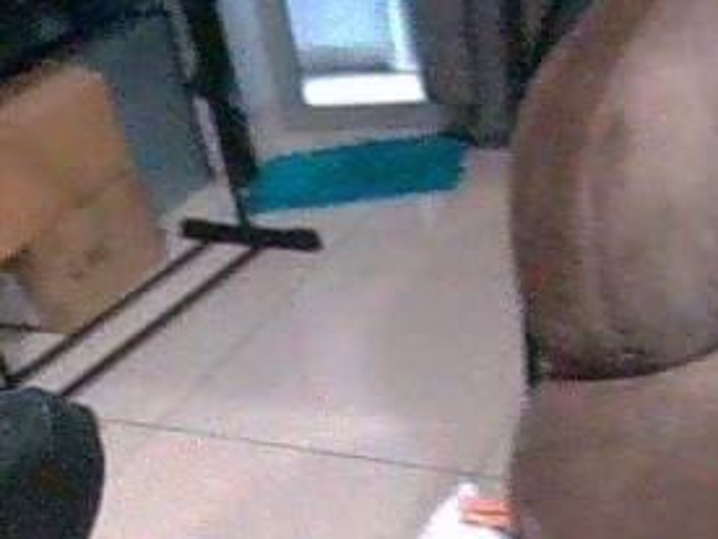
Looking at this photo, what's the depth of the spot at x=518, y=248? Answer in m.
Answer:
About 0.920 metres
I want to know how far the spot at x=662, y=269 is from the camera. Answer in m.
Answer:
About 0.900 metres
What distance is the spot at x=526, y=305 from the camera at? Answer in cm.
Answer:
About 93.5 centimetres
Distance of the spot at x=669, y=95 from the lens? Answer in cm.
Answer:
About 90.1 centimetres
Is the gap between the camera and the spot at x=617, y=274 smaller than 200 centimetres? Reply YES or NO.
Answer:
YES
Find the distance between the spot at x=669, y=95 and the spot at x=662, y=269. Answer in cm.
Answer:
About 14.4 centimetres
